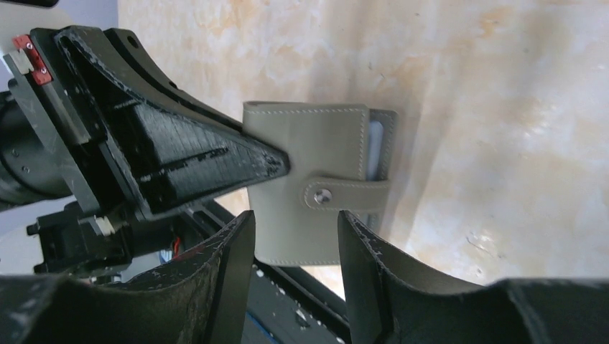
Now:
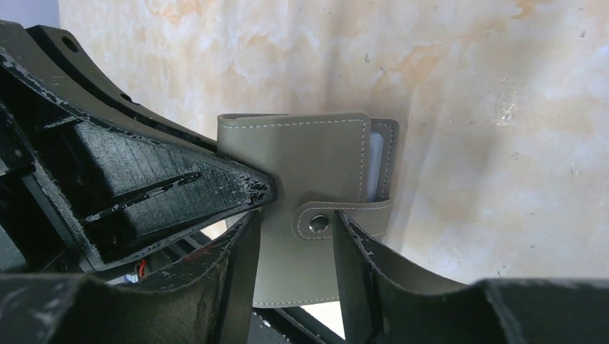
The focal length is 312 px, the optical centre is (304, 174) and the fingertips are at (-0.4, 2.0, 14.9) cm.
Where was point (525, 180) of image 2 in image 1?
[486, 163]
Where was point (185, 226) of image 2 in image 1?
[214, 190]
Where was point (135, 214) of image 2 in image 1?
[176, 178]
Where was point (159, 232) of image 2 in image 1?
[194, 194]
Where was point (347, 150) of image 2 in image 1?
[348, 135]
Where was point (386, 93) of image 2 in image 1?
[385, 94]
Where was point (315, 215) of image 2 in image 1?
[320, 188]
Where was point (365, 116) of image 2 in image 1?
[364, 107]
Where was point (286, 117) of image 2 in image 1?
[298, 105]
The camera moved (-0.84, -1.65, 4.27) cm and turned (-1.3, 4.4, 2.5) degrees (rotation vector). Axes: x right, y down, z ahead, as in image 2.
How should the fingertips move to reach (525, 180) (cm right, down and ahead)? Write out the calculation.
In image 1: (486, 163)
Lens distortion: small
Corrected for the turn = (486, 163) rotated by (1.3, -4.4, -2.5) degrees = (455, 149)
Shift in x = 455 - 525 = -70 px
Pixels from centre = 455 - 304 = 151 px
Depth = (focal length * move right - pixels from centre * move ahead) / shift = (312 * (-0.84) - 151 * 4.27) / (-70) = (-262.08 - 644.77) / (-70) = -906.85 / (-70) = 13.0 cm
Right of the camera = (x - centre x) * depth / focal length = (525 - 304) * 13.0 / 312 = 9.2 cm
Down from the camera = (y - centre y) * depth / focal length = (180 - 174) * 13.0 / 312 = 0.2 cm
Offset = (right, down, depth) - fingertips = (9.2, 0.2, 13.0) - (-0.4, 2.0, 14.9) = (9.6, -1.8, -1.9) cm
Is that point where the fingertips would close? no
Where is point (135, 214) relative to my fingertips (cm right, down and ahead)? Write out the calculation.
In image 1: (176, 178)
Lens distortion: small
Corrected for the turn = (176, 178) rotated by (1.3, -4.4, -2.5) degrees = (147, 177)
Shift in y = 177 - 214 = -37 px
Pixels from centre = 177 - 174 = 3 px
Depth = (focal length * move down - pixels from centre * move ahead) / shift = (312 * (-1.65) - 3 * 4.27) / (-37) = (-514.8 - 12.81) / (-37) = -527.61 / (-37) = 14.3 cm
Right of the camera ~ -7.9 cm
Down from the camera ~ 1.9 cm
Offset = (right, down, depth) - fingertips = (-7.9, 1.9, 14.3) - (-0.4, 2.0, 14.9) = (-7.5, -0.1, -0.6) cm
Is that point where the fingertips would close? no
